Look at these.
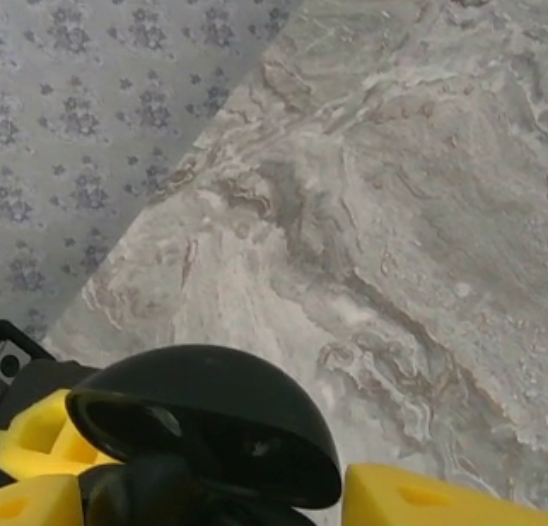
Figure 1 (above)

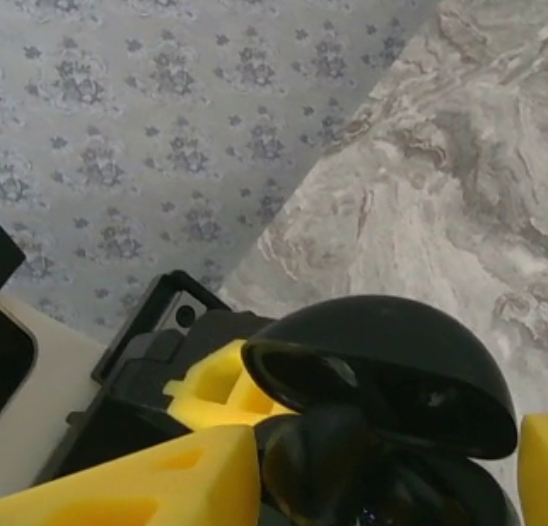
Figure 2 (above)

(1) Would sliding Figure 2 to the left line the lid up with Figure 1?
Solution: yes
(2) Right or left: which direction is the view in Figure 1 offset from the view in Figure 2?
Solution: right
